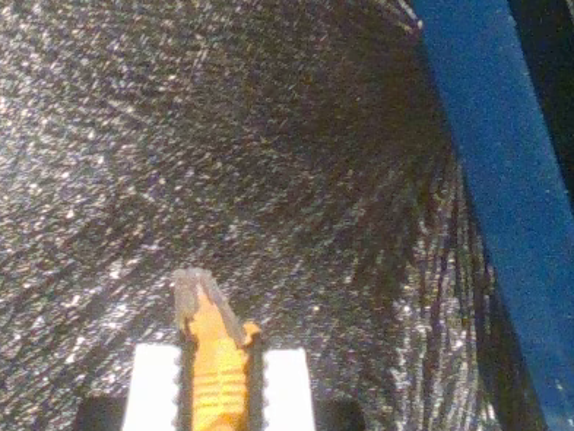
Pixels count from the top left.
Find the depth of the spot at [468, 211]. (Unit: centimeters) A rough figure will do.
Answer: 41
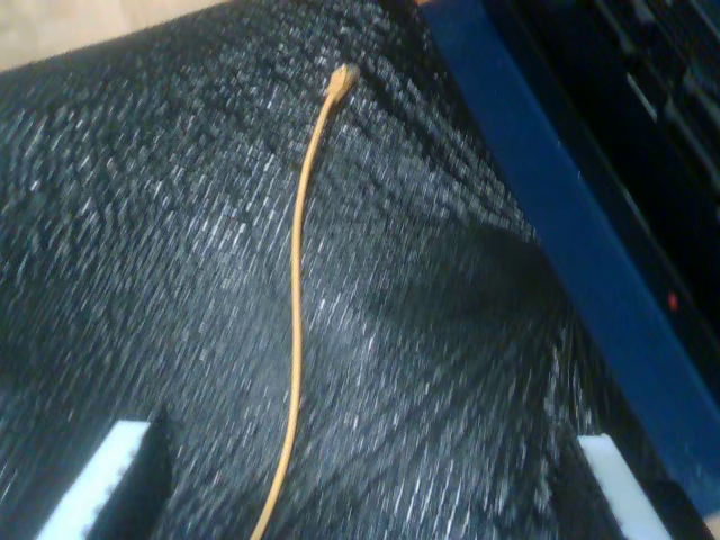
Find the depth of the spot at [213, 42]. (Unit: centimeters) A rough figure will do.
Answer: 59
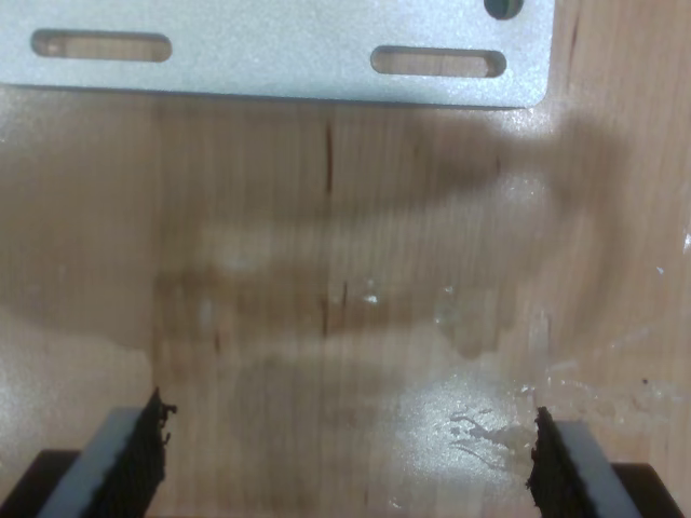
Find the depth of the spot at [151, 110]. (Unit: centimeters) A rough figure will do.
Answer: 16
